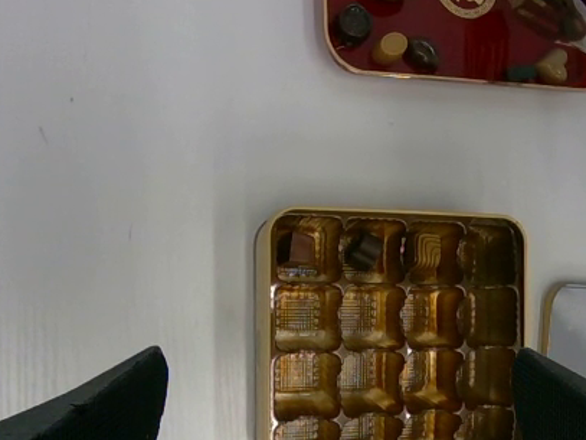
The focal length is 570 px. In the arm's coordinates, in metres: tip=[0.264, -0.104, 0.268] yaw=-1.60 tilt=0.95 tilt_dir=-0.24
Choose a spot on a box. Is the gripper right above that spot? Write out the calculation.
Box: at (393, 352)
Where the gripper would land: (242, 333)
Offset right in the picture: about 0.104 m
Offset up in the picture: about -0.014 m
Picture right, in the arm's axes = (cos(yaw), sin(yaw)) = (cos(-1.60), sin(-1.60)) = (-0.029, -1.000)
Picture up, in the arm's axes = (-sin(yaw), cos(yaw)) = (1.000, -0.029)
Move = offset right * picture right + offset up * picture up = 0.104 * (-0.029, -1.000) + (-0.014) * (1.000, -0.029) = (-0.017, -0.104) m
New position = tip + move = (0.264, -0.104) + (-0.017, -0.104) = (0.247, -0.208) m
Length of the move = sqrt((-0.017)^2 + (-0.104)^2) = 0.105 m
Lined up (within 0.02 m)? 0.105 >= 0.02, so no
